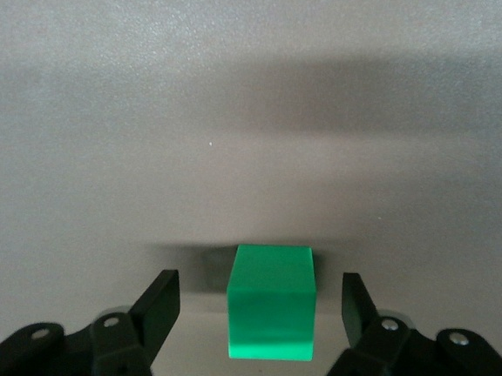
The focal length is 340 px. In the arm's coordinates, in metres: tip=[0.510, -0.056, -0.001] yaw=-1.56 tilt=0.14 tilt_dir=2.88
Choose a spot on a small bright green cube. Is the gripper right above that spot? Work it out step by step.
Small bright green cube: pixel (269, 313)
Where the gripper would land: (260, 298)
Gap right in the image ~ 0.008 m
Gap up in the image ~ 0.016 m (measured parallel to the ground, though from here the point appears below the landing spot)
Image right, in the arm's axes = (cos(yaw), sin(yaw)) = (cos(-1.56), sin(-1.56)) = (0.011, -1.000)
Image up, in the arm's axes = (-sin(yaw), cos(yaw)) = (1.000, 0.011)
Move = gap right * image right + gap up * image up = 0.008 * (0.011, -1.000) + 0.016 * (1.000, 0.011) = (0.016, -0.008) m
Goal = tip + move = (0.510, -0.056) + (0.016, -0.008) = (0.526, -0.064) m
Distance to move = sqrt(0.016**2 + (-0.008)**2) = 0.018 m
Lined up (within 0.02 m)? 0.018 < 0.02, so yes
